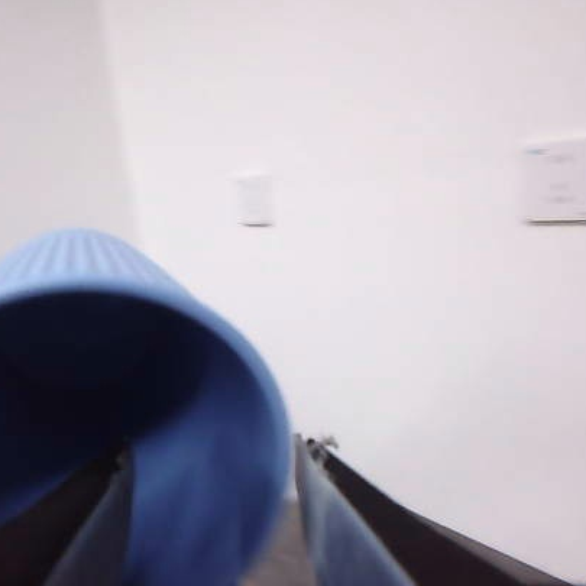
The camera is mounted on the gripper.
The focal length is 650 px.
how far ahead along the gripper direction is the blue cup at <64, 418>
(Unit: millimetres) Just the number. 49
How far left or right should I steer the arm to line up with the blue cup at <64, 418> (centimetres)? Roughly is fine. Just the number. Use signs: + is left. 5
